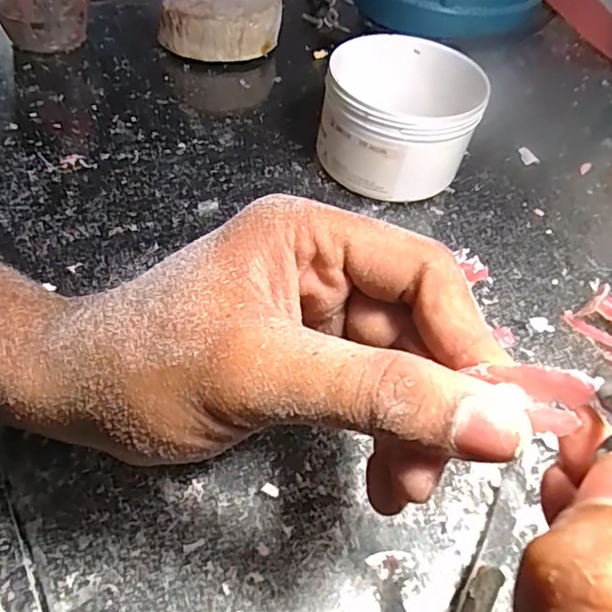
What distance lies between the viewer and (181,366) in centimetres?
13.6

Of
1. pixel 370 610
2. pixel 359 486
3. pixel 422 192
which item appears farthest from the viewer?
pixel 422 192

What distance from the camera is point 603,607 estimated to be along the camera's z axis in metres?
0.075

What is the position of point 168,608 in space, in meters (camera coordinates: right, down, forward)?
(-0.047, 0.102, 0.191)

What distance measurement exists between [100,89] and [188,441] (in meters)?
0.322

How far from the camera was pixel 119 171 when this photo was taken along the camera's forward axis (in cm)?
32.5

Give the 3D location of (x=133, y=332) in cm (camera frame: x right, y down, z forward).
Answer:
(-4.6, 0.7, 14.7)

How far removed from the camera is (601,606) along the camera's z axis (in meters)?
0.075

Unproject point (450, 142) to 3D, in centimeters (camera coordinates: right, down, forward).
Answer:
(7.9, -9.1, 30.7)

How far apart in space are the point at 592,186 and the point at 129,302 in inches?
13.08

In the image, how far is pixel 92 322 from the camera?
157mm

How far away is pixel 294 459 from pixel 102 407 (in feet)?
0.337

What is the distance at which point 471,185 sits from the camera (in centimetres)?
35.7

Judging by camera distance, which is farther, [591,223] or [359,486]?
[591,223]

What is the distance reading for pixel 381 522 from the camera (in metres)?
0.221

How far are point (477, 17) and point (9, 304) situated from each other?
44.5 centimetres

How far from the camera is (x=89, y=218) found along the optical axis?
0.976ft

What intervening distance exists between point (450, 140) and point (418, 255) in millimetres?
177

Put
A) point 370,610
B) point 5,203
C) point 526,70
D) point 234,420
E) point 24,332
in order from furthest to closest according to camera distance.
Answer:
point 526,70
point 5,203
point 370,610
point 24,332
point 234,420

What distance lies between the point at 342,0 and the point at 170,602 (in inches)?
16.60

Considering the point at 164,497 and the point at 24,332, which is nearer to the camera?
the point at 24,332

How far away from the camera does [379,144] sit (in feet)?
0.999

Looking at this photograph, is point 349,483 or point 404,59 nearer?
point 349,483
